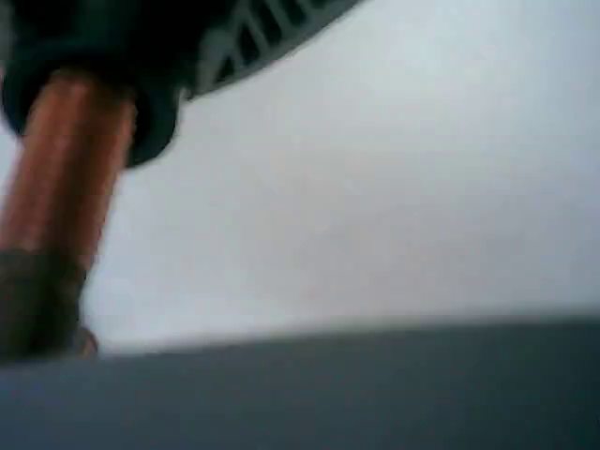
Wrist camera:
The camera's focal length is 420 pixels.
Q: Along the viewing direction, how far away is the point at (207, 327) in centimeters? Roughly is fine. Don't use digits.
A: twenty-two centimetres
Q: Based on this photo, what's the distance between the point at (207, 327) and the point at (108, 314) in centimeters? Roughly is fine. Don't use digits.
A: five centimetres
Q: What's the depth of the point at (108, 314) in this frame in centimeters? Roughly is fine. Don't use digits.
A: twenty-two centimetres
